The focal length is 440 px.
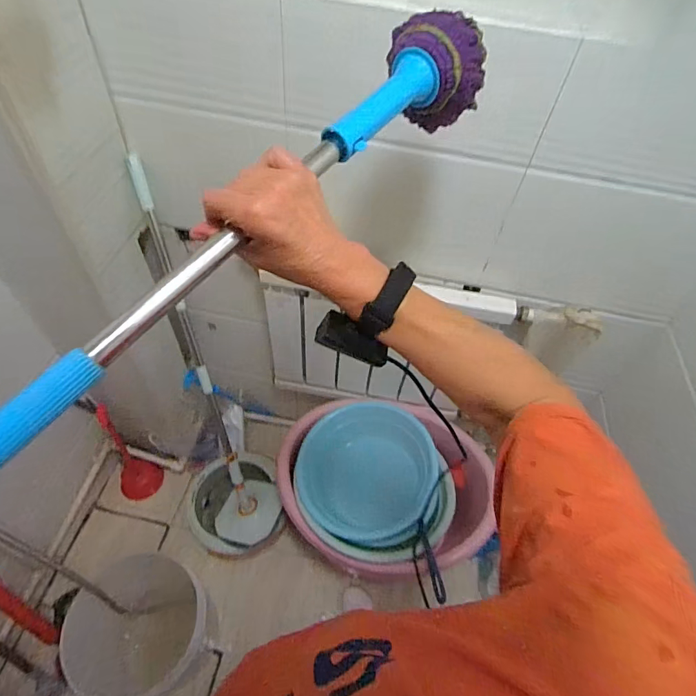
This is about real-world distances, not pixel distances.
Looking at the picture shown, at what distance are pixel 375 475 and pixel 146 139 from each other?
0.952 metres

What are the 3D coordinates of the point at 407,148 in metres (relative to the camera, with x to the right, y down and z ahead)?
(0.116, -0.387, 0.852)

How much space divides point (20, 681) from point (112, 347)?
4.559 ft

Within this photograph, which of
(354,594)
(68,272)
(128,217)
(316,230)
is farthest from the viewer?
(354,594)

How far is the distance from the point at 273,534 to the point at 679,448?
1060 mm

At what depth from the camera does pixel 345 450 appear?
3.926 ft

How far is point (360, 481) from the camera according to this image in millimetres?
1181

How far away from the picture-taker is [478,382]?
0.383 metres

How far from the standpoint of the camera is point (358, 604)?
1.321 m

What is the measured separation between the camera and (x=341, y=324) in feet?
1.407

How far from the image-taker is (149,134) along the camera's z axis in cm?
89.7

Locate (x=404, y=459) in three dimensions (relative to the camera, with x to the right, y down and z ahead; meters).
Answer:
(0.151, 0.297, 1.171)

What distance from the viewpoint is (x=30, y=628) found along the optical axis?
3.863 feet

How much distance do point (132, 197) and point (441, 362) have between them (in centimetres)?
85.2

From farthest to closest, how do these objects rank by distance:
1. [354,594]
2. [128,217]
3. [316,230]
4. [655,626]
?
1. [354,594]
2. [128,217]
3. [316,230]
4. [655,626]

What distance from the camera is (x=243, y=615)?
1.333 metres

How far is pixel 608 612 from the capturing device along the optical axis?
8.73 inches

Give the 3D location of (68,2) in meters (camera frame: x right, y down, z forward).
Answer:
(-0.443, -0.546, 0.696)

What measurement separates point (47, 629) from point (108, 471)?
1.470ft

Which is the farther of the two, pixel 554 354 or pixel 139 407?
pixel 139 407

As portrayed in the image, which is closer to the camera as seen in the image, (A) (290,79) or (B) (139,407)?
(A) (290,79)

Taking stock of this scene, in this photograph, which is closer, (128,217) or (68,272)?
(68,272)

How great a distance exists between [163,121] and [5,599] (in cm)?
121.1
